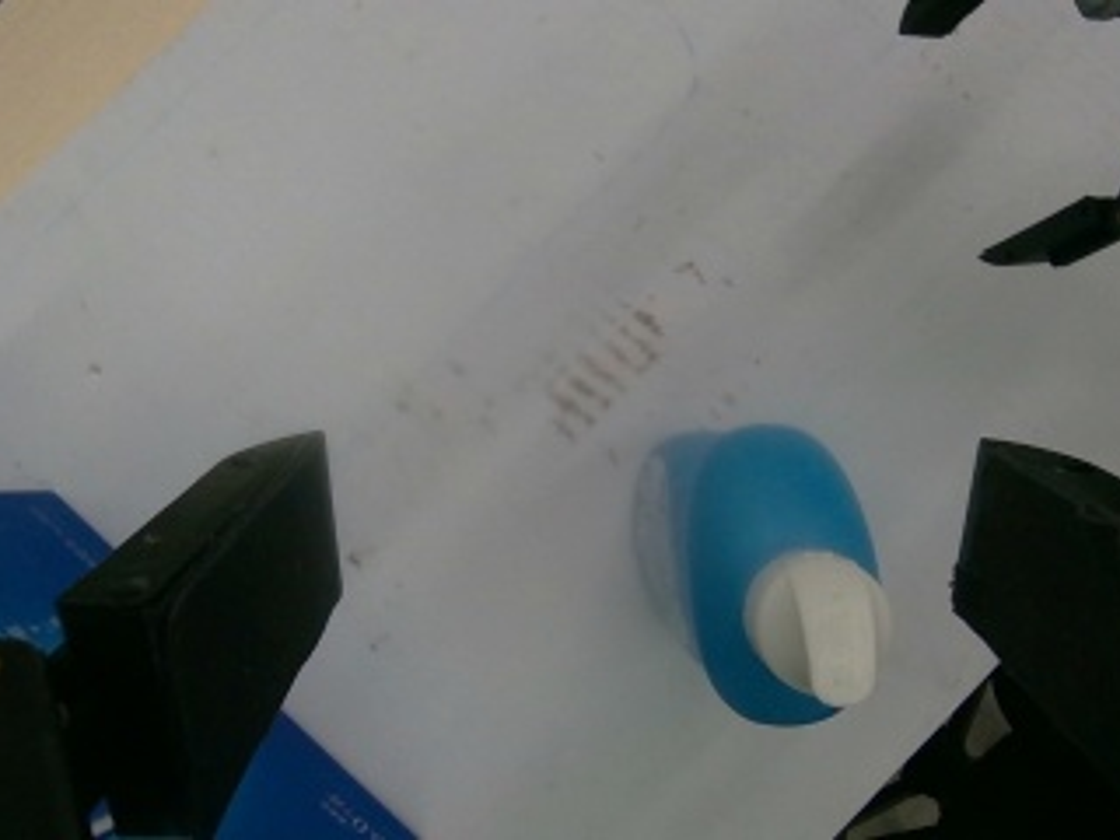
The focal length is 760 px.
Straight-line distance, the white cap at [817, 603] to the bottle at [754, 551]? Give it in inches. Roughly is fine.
1 inch
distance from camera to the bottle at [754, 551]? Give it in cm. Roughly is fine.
19 centimetres
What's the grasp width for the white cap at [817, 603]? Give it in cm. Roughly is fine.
3 centimetres
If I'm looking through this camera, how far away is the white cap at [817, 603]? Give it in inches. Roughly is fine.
7 inches
